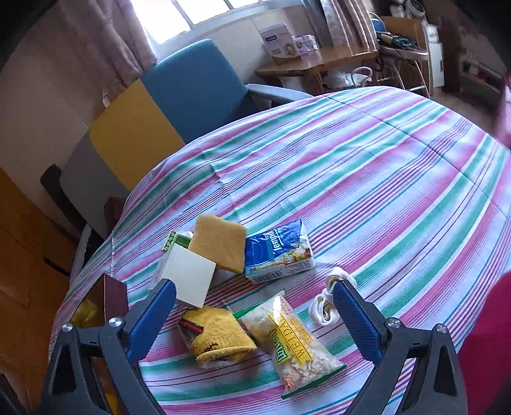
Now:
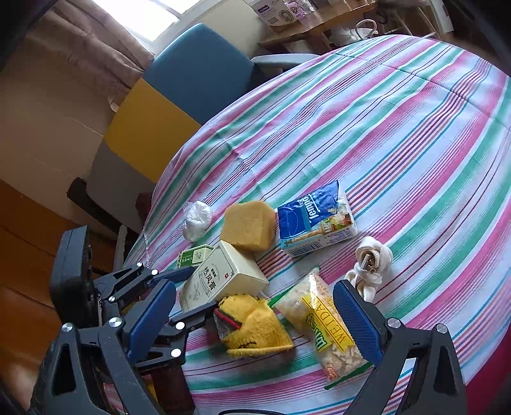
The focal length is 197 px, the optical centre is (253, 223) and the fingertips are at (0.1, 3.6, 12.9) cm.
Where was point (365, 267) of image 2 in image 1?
[332, 292]
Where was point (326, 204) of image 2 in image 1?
[289, 238]
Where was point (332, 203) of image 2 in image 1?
[294, 238]
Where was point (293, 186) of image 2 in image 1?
[269, 217]
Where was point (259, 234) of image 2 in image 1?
[236, 252]
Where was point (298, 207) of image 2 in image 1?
[263, 240]
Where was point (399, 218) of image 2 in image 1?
[364, 254]
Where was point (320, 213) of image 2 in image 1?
[283, 246]
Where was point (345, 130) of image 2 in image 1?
[324, 172]
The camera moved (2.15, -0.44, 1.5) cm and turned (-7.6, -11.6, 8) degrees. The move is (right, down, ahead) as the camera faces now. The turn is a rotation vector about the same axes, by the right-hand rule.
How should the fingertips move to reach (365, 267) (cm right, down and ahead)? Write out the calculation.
Same point in image 1: (332, 292)
Lens distortion: too large to triangulate
Depth by eye ≈ 12.2 cm
Right of the camera ≈ 8.0 cm
Down from the camera ≈ 3.1 cm
From the fingertips = (right, down, depth) − fingertips = (8.0, 3.1, 12.2) − (0.1, 3.6, 12.9) = (7.9, -0.5, -0.7) cm
Between the fingers? no
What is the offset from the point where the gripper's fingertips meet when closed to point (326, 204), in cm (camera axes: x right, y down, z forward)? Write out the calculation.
Same point in image 1: (289, 238)
Lens distortion: too large to triangulate
Depth by eye ≈ 17.1 cm
Right of the camera ≈ 6.7 cm
Down from the camera ≈ -1.8 cm
From the fingertips = (right, down, depth) − fingertips = (6.7, -1.8, 17.1) − (0.1, 3.6, 12.9) = (6.6, -5.4, 4.2) cm
Between the fingers? no
